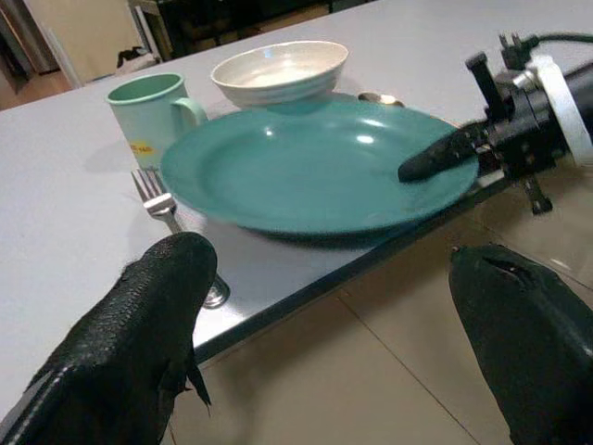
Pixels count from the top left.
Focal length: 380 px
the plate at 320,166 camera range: 13.5 in
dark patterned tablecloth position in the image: not found
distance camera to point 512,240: 41.1 in
